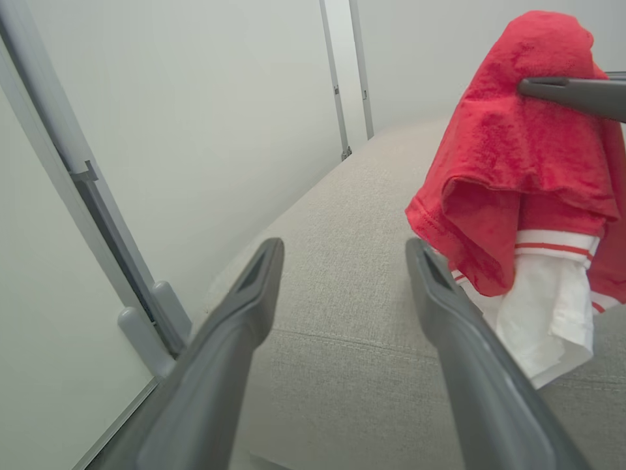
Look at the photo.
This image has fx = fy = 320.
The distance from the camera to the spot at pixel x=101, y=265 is 0.582 m.
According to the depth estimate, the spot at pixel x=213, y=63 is 0.766 m from the camera.
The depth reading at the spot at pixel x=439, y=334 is 0.075 m.
